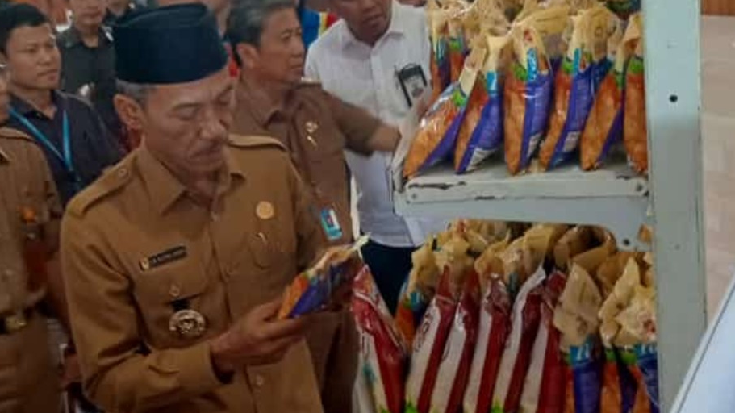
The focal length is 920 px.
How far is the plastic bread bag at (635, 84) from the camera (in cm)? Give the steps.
Endpoints: (635, 13), (635, 171)
Real span ≈ 24.8 cm
Apparent span = 171 - 13 = 158 px
Depth = focal length * real span / apparent span = 920 * 24.8 / 158 = 144.4 cm
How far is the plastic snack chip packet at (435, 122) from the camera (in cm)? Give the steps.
Endpoints: (467, 65), (410, 178)
Real span ≈ 21.7 cm
Apparent span = sqrt((467 - 410)^2 + (178 - 65)^2) = 127 px
Depth = focal length * real span / apparent span = 920 * 21.7 / 127 = 157.2 cm
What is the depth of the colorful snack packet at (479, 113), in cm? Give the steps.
Endpoints: (498, 36), (470, 171)
Real span ≈ 23.2 cm
Apparent span = sqrt((498 - 470)^2 + (171 - 36)^2) = 138 px
Depth = focal length * real span / apparent span = 920 * 23.2 / 138 = 154.7 cm
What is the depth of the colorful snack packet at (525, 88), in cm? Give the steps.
Endpoints: (530, 24), (517, 173)
Real span ≈ 24.6 cm
Apparent span = sqrt((530 - 517)^2 + (173 - 24)^2) = 150 px
Depth = focal length * real span / apparent span = 920 * 24.6 / 150 = 150.9 cm
